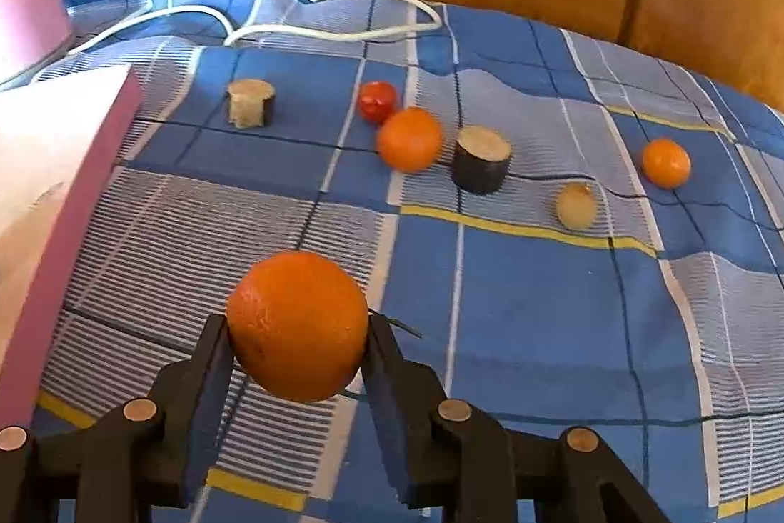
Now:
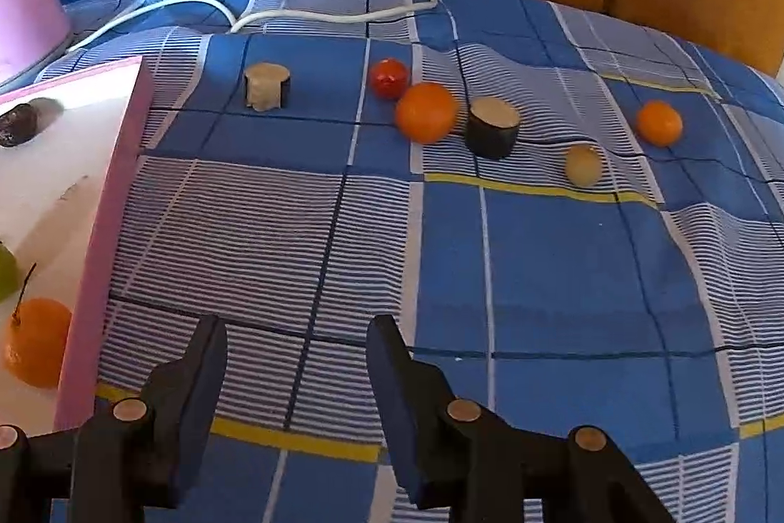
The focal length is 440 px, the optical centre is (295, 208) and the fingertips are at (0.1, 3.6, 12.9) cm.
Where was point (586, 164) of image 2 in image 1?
[581, 204]
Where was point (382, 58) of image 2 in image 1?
[373, 80]
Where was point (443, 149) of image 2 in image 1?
[424, 180]
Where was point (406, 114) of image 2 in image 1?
[386, 140]
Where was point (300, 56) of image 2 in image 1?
[289, 73]
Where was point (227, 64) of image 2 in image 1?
[216, 78]
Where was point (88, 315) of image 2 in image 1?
[34, 325]
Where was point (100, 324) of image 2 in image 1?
[49, 334]
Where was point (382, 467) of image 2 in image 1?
[305, 517]
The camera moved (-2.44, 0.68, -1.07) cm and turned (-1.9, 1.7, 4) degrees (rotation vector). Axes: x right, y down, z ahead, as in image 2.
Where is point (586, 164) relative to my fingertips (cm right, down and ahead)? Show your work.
Same point in image 1: (581, 204)
Lens distortion: too large to triangulate
Estimated depth ≈ 21.7 cm
Right of the camera ≈ 17.2 cm
Down from the camera ≈ -2.6 cm
From the fingertips = (right, down, depth) - fingertips = (17.2, -2.6, 21.7) - (0.1, 3.6, 12.9) = (17.1, -6.2, 8.8) cm
Between the fingers? no
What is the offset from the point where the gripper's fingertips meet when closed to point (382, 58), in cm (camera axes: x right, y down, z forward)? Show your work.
Same point in image 1: (373, 80)
Lens distortion: small
Corrected for the turn = (373, 80) rotated by (1.9, -1.7, -4) degrees = (351, 60)
Disparity in x = 351 - 382 = -31 px
Pixels from centre = 351 - 295 = 56 px
Depth = (focal length * move right - pixels from centre * move ahead) / disparity = (440 * (-2.44) - 56 * (-1.07)) / (-31) = (-1073.6 - (-59.92)) / (-31) = -1013.68 / (-31) = 32.7 cm
Right of the camera ≈ 6.8 cm
Down from the camera ≈ -11.7 cm
From the fingertips = (right, down, depth) - fingertips = (6.8, -11.7, 32.7) - (0.1, 3.6, 12.9) = (6.7, -15.3, 19.8) cm
Between the fingers? no
